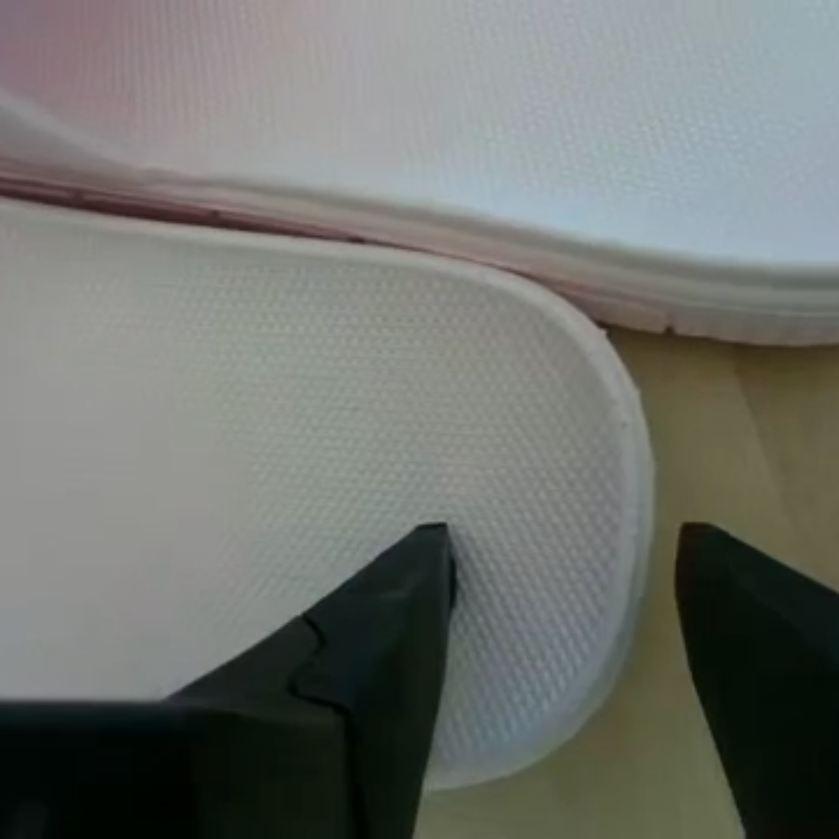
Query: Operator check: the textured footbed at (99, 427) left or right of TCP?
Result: left
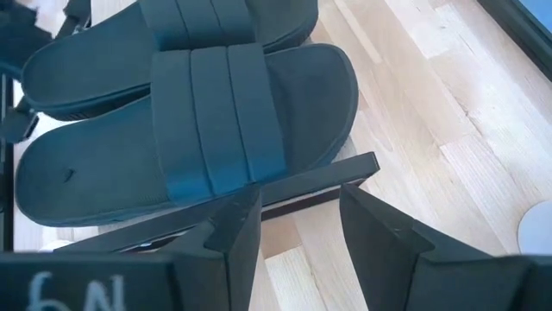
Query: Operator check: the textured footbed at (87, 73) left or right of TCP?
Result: left
